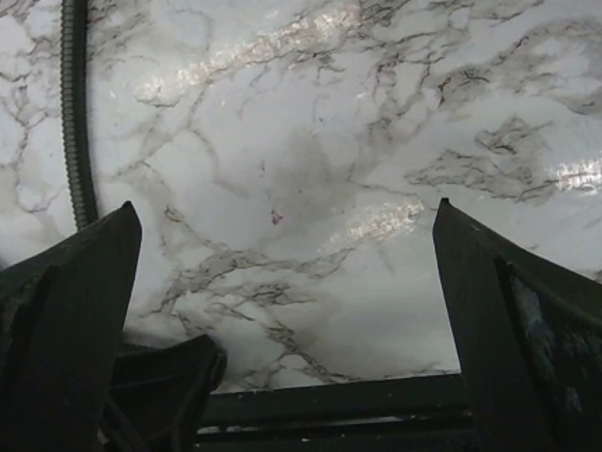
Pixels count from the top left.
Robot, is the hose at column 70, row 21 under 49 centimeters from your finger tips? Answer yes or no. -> yes
